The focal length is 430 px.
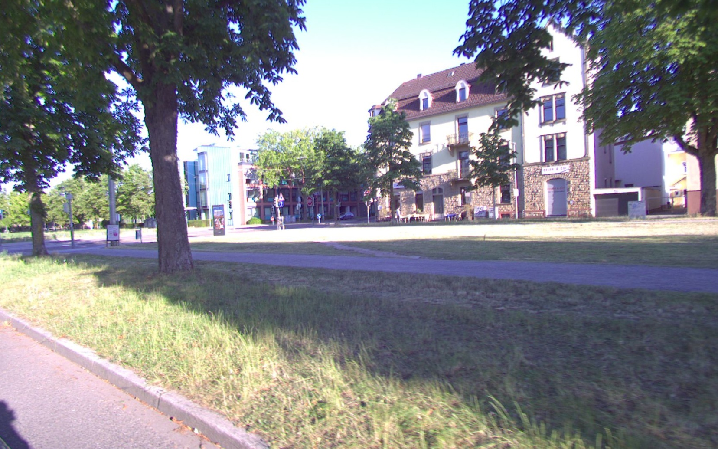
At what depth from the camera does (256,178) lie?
252 feet

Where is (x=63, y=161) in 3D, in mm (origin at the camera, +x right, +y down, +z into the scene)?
(-13534, -2800, 19009)

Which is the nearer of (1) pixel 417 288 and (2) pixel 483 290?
(2) pixel 483 290

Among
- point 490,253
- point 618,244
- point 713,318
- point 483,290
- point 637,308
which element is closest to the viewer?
point 713,318

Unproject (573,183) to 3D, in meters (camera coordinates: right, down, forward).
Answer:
(18.79, -3.52, 39.35)

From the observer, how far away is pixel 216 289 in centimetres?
754

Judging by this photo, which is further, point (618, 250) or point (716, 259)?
point (618, 250)

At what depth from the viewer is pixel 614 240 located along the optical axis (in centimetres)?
1371

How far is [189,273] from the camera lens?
9128mm

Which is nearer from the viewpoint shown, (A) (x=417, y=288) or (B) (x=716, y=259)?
(A) (x=417, y=288)

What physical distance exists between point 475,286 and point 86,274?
10.2 metres

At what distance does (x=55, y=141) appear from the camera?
49.5 feet

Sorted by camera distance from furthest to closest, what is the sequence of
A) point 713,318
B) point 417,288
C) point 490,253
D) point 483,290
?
point 490,253 > point 417,288 > point 483,290 > point 713,318

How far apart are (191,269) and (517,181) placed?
3832 centimetres

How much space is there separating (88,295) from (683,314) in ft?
29.4

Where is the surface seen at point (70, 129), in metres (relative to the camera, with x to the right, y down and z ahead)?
(-11.90, -3.82, 17.17)

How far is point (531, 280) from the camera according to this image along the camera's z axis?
657 cm

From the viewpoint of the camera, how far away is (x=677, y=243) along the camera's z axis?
11.5 m

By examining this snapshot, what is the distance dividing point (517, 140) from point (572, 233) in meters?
27.0

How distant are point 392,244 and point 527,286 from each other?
9672 millimetres

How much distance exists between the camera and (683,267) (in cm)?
718

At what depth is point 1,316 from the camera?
23.0 feet

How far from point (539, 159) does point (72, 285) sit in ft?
131
